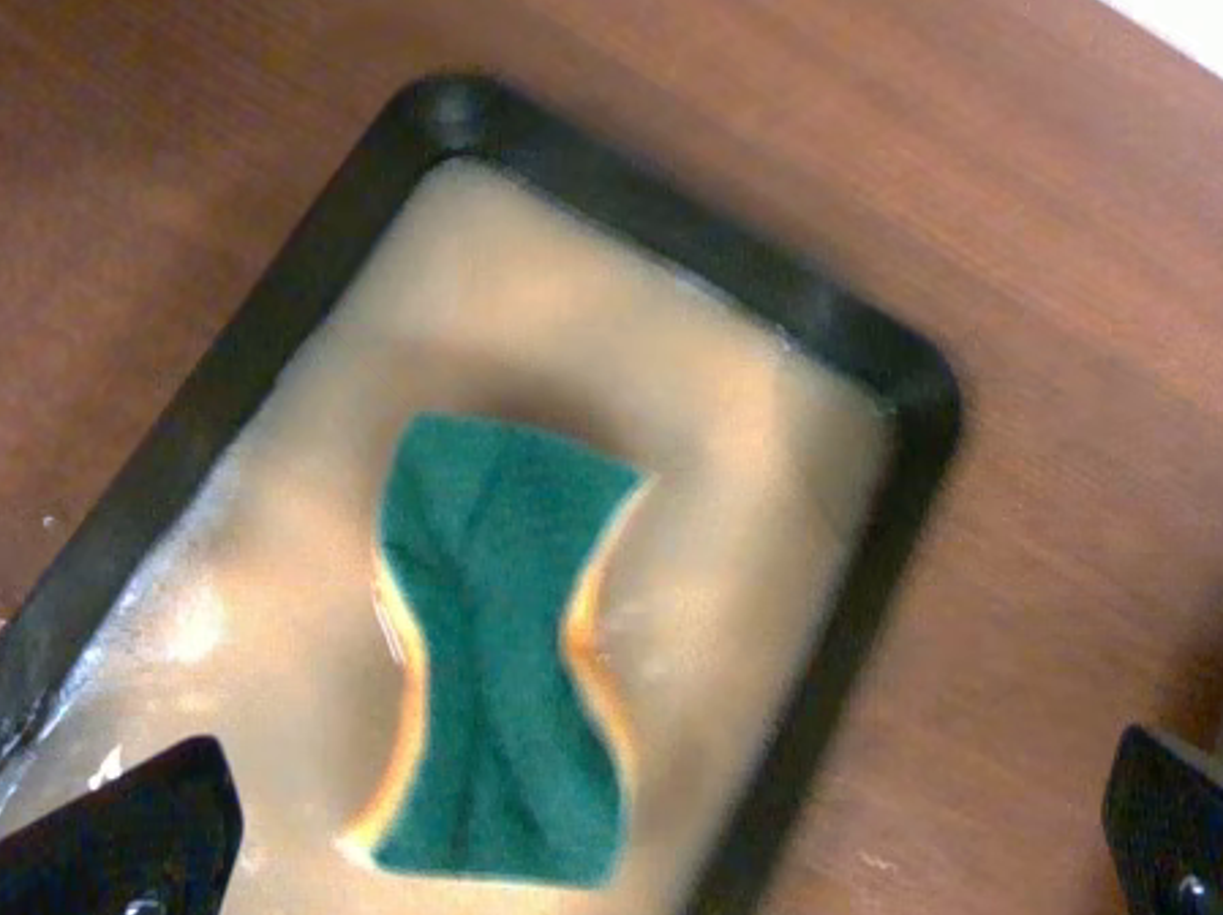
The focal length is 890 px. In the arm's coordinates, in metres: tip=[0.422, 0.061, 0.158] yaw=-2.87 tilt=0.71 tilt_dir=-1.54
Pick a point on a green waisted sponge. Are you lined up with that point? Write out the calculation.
Green waisted sponge: pixel (497, 804)
Spot straight below the gripper: (560, 720)
Gap right in the image: about -0.015 m
Gap up in the image: about -0.020 m
Image right, in the arm's axes = (cos(yaw), sin(yaw)) = (cos(-2.87), sin(-2.87)) = (-0.963, -0.268)
Image up, in the arm's axes = (-sin(yaw), cos(yaw)) = (0.268, -0.963)
Move = gap right * image right + gap up * image up = -0.015 * (-0.963, -0.268) + (-0.020) * (0.268, -0.963) = (0.009, 0.023) m
Target = tip + move = (0.422, 0.061) + (0.009, 0.023) = (0.431, 0.084) m
Distance to move = sqrt(0.009^2 + 0.023^2) = 0.025 m
Lined up (within 0.02 m)? 0.025 >= 0.02, so no
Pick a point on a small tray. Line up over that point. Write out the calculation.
Small tray: pixel (453, 115)
Spot straight below the gripper: (560, 720)
Gap right in the image: about -0.039 m
Gap up in the image: about 0.175 m
Image right, in the arm's axes = (cos(yaw), sin(yaw)) = (cos(-2.87), sin(-2.87)) = (-0.963, -0.268)
Image up, in the arm's axes = (-sin(yaw), cos(yaw)) = (0.268, -0.963)
Move = gap right * image right + gap up * image up = -0.039 * (-0.963, -0.268) + 0.175 * (0.268, -0.963) = (0.084, -0.158) m
Target = tip + move = (0.422, 0.061) + (0.084, -0.158) = (0.506, -0.097) m
Distance to move = sqrt(0.084^2 + (-0.158)^2) = 0.179 m
Already lined up (within 0.02 m)? 0.179 >= 0.02, so no
